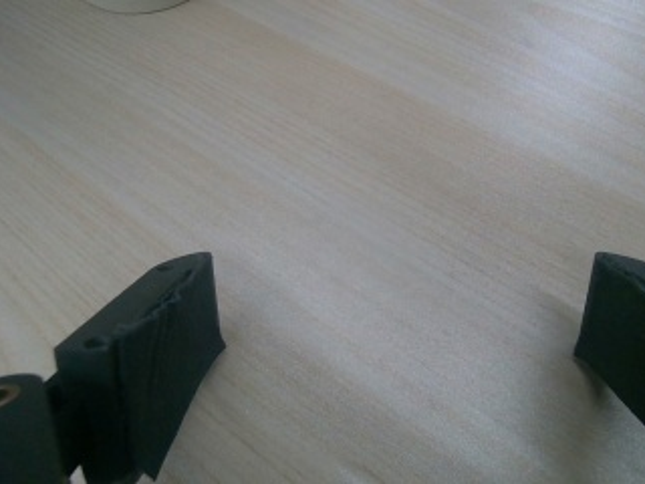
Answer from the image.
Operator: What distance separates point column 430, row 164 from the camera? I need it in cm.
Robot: Close to 15.6cm.
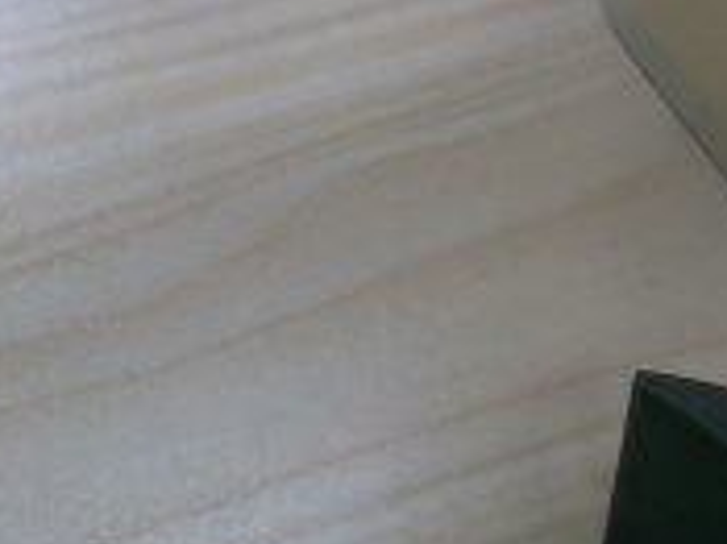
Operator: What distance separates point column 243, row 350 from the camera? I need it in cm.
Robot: Close to 11.3cm.
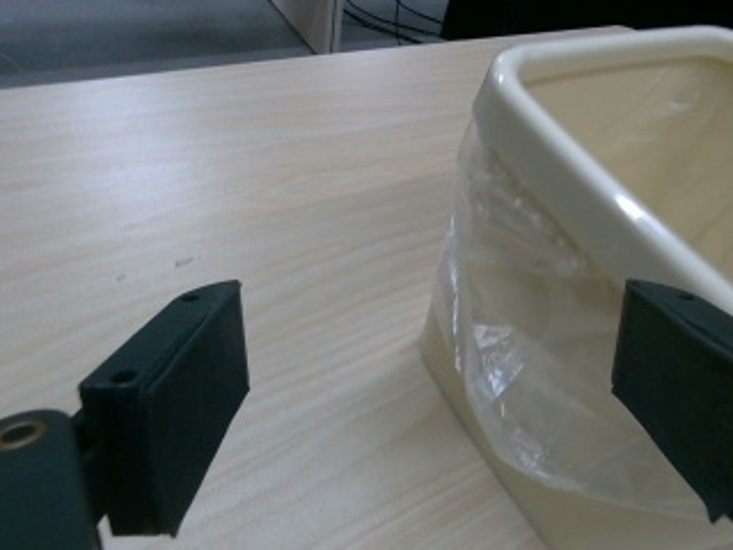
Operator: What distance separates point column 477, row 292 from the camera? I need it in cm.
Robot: Close to 16.9cm.
